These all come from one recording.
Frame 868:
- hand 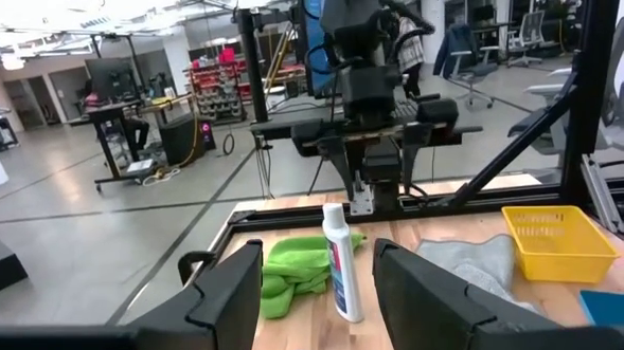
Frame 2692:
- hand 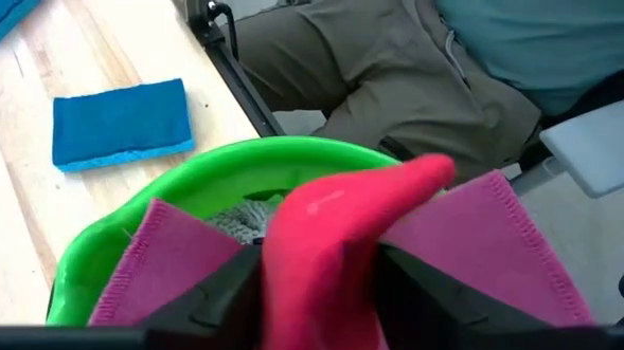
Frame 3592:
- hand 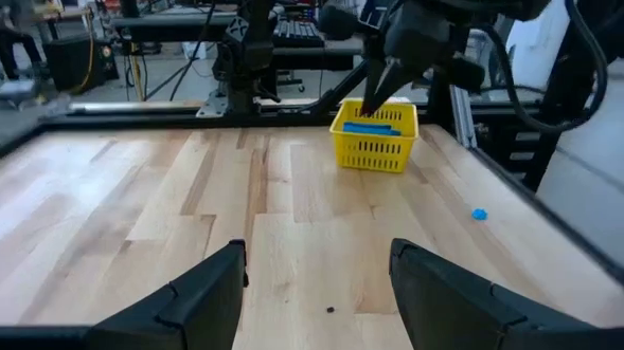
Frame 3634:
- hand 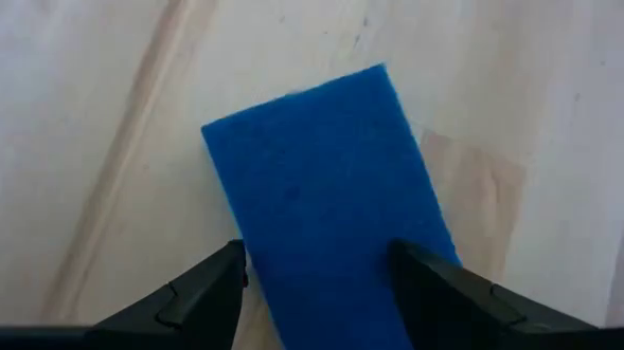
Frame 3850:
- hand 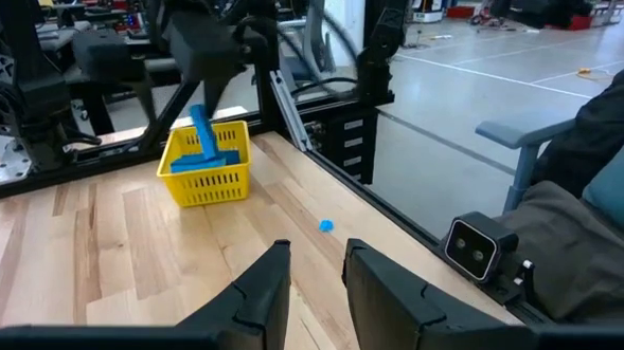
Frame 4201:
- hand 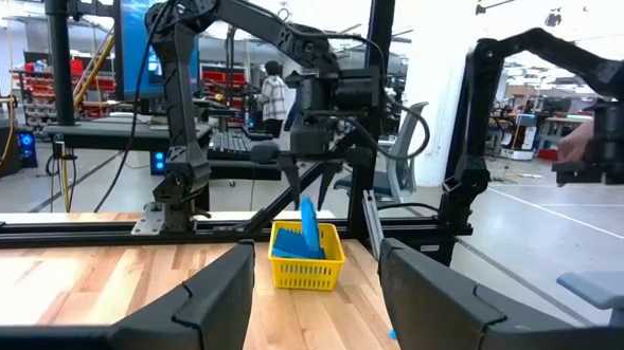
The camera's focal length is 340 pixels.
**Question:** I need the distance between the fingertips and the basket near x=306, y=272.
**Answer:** about 405 mm

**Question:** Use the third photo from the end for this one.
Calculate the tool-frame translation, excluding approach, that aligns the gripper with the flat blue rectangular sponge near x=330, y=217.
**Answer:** right 3 mm / up 13 mm

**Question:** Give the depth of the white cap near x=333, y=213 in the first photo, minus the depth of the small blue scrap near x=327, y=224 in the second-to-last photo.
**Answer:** 73 mm

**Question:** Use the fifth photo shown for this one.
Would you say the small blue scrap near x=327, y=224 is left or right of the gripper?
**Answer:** right

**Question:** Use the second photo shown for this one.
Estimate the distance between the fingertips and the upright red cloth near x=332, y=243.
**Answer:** about 31 mm

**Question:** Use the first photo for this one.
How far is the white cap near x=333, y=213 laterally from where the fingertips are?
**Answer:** right 50 mm

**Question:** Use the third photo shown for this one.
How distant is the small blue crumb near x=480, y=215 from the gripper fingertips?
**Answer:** about 333 mm

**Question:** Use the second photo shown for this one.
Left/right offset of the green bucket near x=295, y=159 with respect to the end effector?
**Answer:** left 7 mm

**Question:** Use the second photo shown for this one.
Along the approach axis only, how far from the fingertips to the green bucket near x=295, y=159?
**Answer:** about 40 mm

